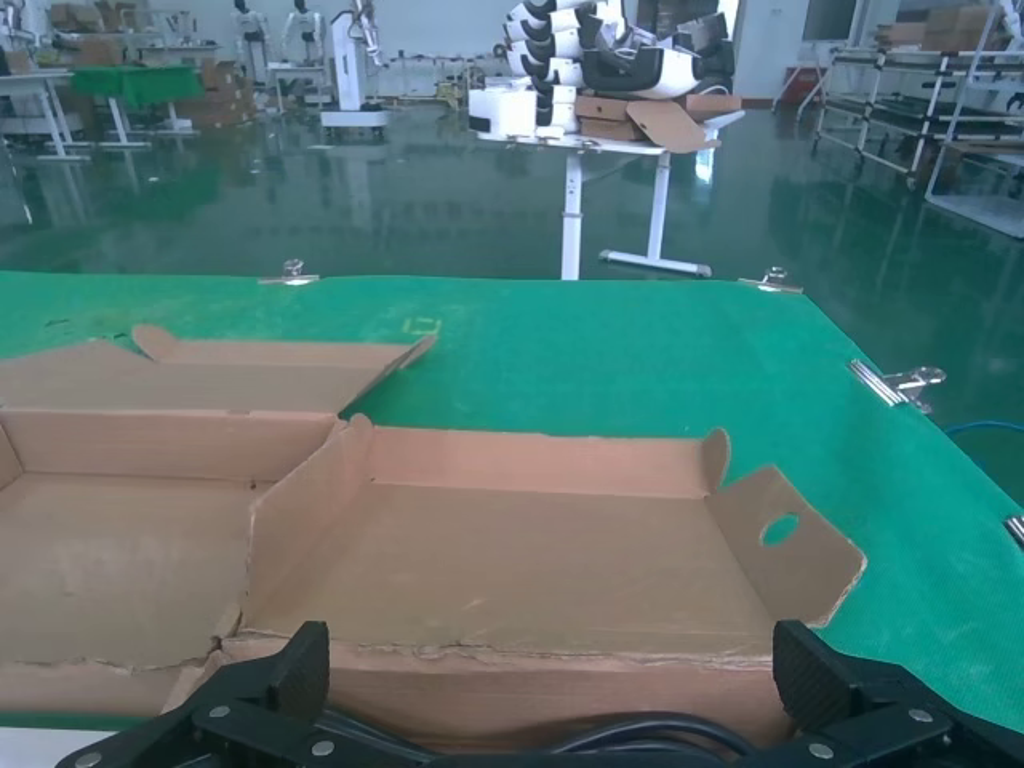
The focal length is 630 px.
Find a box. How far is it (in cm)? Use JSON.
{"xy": [514, 588], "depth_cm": 31.1}
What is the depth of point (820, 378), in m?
0.544
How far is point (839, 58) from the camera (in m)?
4.343
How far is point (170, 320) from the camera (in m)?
0.681
